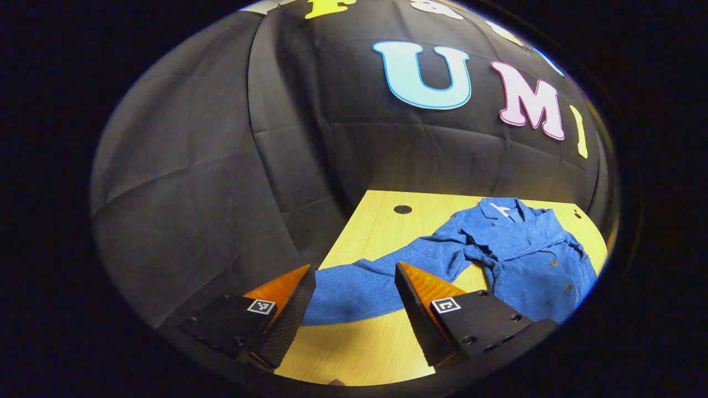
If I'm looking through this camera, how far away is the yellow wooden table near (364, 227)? Approx. 461 mm
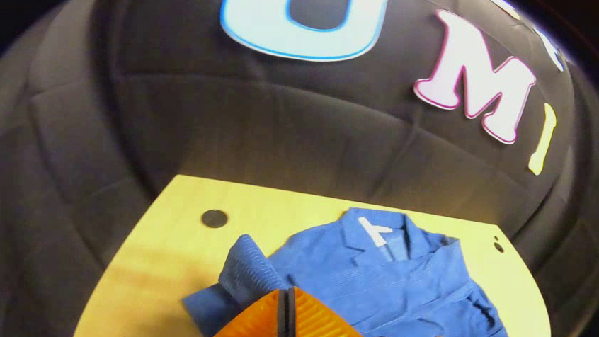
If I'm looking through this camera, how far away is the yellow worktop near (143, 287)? Approx. 239 mm
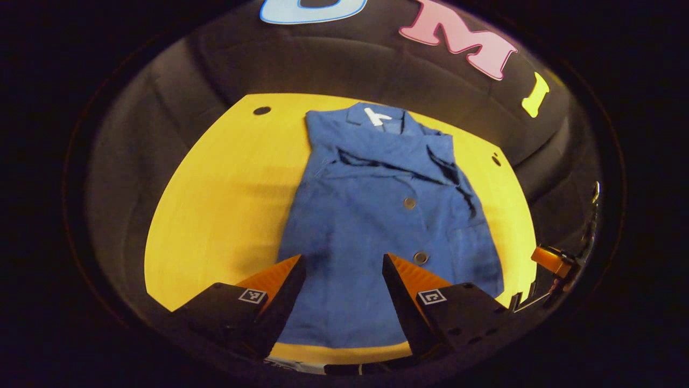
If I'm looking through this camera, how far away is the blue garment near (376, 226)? Approx. 268 mm
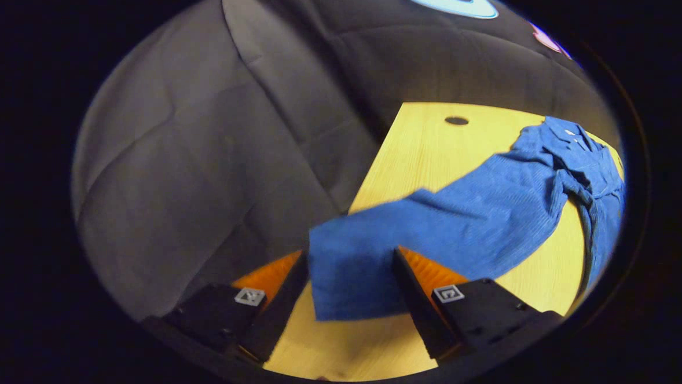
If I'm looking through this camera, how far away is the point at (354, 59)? Approx. 406 mm
